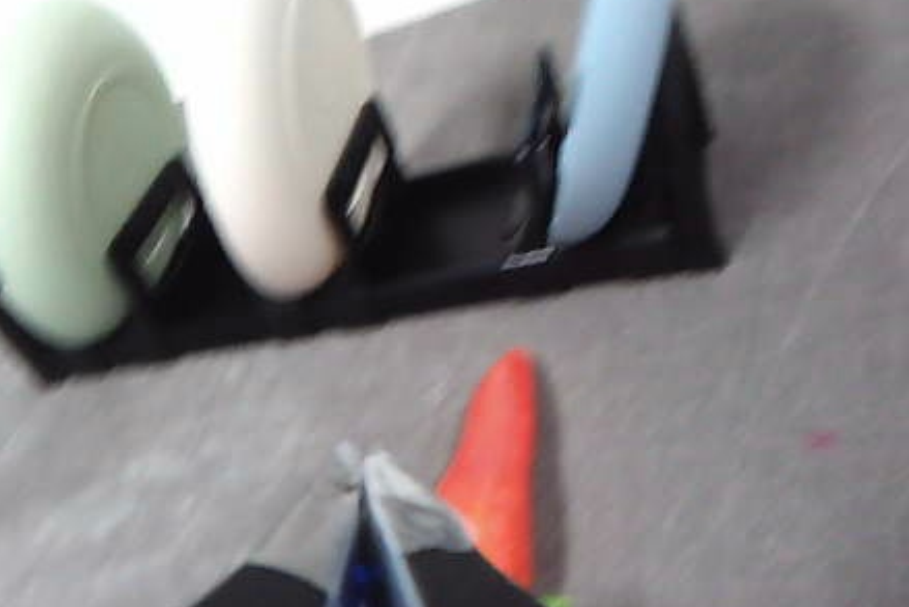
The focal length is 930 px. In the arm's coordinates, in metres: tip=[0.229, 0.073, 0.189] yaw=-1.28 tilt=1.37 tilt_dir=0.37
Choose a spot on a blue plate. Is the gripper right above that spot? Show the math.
Blue plate: pixel (622, 11)
Where the gripper would land: below the image
Error right in the image ~ 0.083 m
Error up in the image ~ 0.227 m
Image right, in the arm's axes = (cos(yaw), sin(yaw)) = (cos(-1.28), sin(-1.28)) = (0.287, -0.958)
Image up, in the arm's axes = (-sin(yaw), cos(yaw)) = (0.958, 0.287)
Move = error right * image right + error up * image up = 0.083 * (0.287, -0.958) + 0.227 * (0.958, 0.287) = (0.241, -0.014) m
Goal = tip + move = (0.229, 0.073) + (0.241, -0.014) = (0.470, 0.059) m
Length of the move = sqrt(0.241**2 + (-0.014)**2) = 0.241 m
Lined up (within 0.02 m)? 0.241 >= 0.02, so no
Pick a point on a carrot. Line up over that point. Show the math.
Carrot: pixel (497, 467)
Where the gripper would land: below the image
Error right in the image ~ -0.006 m
Error up in the image ~ 0.156 m
Image right, in the arm's axes = (cos(yaw), sin(yaw)) = (cos(-1.28), sin(-1.28)) = (0.287, -0.958)
Image up, in the arm's axes = (-sin(yaw), cos(yaw)) = (0.958, 0.287)
Move = error right * image right + error up * image up = -0.006 * (0.287, -0.958) + 0.156 * (0.958, 0.287) = (0.148, 0.051) m
Goal = tip + move = (0.229, 0.073) + (0.148, 0.051) = (0.377, 0.124) m
Length of the move = sqrt(0.148**2 + 0.051**2) = 0.157 m
Lined up before moving (within 0.02 m)? 0.157 >= 0.02, so no
